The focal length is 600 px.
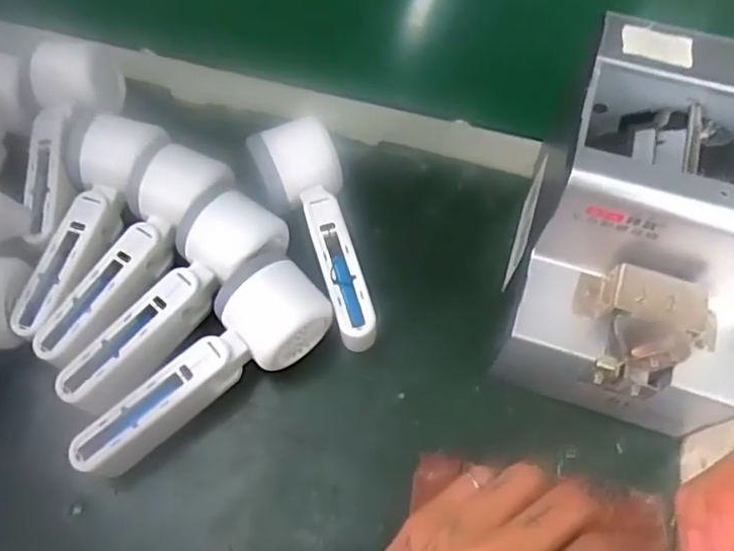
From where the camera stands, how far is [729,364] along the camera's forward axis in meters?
0.31

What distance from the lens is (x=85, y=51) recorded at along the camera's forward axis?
0.42 metres

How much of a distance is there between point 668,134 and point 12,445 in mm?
418

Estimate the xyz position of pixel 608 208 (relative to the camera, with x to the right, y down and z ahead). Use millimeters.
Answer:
(116, -32, 289)

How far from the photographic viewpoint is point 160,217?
392 mm

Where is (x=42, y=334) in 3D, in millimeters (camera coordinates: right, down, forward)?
(-192, 35, 349)

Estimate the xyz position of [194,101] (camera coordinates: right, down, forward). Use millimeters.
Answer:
(-137, -139, 473)

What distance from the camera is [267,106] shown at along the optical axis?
1.549 ft

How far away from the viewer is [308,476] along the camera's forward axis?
1.163 ft

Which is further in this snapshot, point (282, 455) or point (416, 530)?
point (282, 455)

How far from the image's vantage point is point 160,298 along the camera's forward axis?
35.8 centimetres

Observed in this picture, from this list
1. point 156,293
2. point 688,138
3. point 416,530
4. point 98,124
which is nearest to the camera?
point 416,530

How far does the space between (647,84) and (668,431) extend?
19.4 centimetres

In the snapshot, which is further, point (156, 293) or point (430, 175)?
point (430, 175)

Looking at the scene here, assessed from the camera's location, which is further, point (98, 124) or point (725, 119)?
point (98, 124)

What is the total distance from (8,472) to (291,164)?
25.5 cm

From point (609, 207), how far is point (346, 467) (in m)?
0.21

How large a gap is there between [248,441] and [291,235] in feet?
0.44

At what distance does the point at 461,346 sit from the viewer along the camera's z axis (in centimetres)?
39.4

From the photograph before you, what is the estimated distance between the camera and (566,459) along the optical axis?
1.182ft

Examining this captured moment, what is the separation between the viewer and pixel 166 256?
1.303ft

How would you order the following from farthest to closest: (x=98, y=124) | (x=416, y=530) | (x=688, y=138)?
(x=98, y=124)
(x=688, y=138)
(x=416, y=530)

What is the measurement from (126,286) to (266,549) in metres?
0.18
